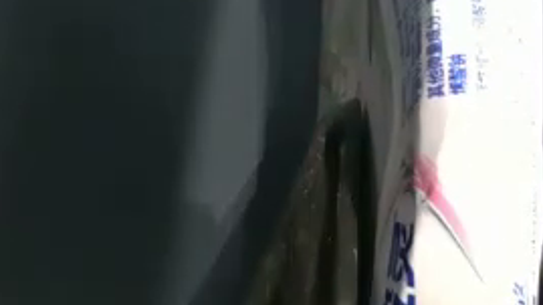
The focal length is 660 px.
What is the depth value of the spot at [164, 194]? The spot at [164, 194] sits 0.144 m from the camera.
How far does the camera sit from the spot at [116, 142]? The camera sees the spot at [116, 142] at a depth of 0.148 m.
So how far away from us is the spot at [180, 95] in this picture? The estimated depth of the spot at [180, 95] from the camera is 0.149 m.
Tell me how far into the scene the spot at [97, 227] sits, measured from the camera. The scene depth at the spot at [97, 227] is 0.143 m.
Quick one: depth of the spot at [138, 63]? The camera sees the spot at [138, 63] at a depth of 0.152 m.
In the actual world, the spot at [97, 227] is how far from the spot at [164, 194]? Between the spot at [97, 227] and the spot at [164, 194], the distance is 0.015 m.
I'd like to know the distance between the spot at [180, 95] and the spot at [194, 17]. distance from the spot at [180, 95] to the spot at [194, 17] is roughly 0.019 m
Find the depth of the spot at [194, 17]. In this image, the depth of the spot at [194, 17] is roughly 0.153 m.
